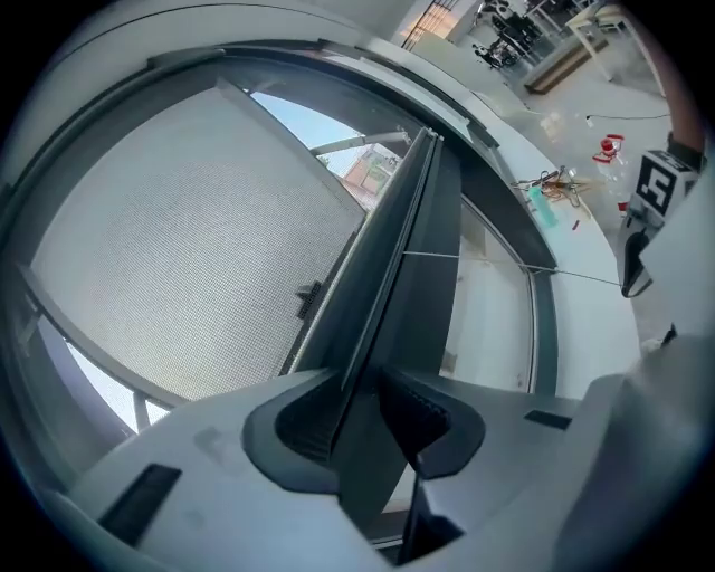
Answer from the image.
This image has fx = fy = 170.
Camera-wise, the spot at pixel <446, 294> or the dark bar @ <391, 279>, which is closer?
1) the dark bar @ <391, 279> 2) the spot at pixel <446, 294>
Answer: 1
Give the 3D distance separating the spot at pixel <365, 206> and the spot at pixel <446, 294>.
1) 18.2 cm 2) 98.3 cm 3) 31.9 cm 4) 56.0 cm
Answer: 4
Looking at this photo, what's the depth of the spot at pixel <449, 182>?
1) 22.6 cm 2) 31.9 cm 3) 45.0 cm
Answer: 1
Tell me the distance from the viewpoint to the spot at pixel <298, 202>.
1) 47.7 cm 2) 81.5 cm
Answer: 1
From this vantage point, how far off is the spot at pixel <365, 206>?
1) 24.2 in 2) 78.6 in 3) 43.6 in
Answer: 1
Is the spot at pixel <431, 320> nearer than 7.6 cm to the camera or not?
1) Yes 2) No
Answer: 2
